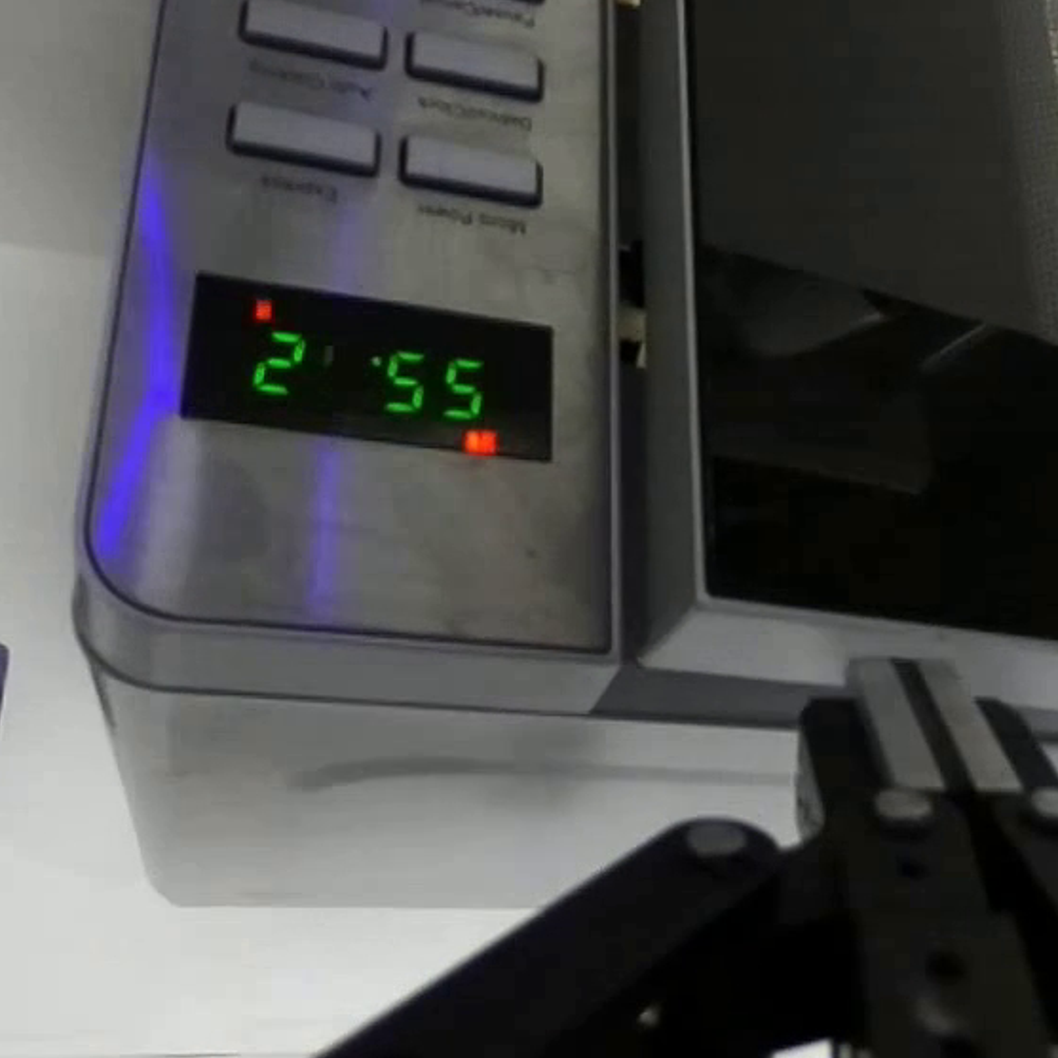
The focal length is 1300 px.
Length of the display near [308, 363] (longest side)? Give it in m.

I'd put the display near [308, 363] at 0.055 meters.

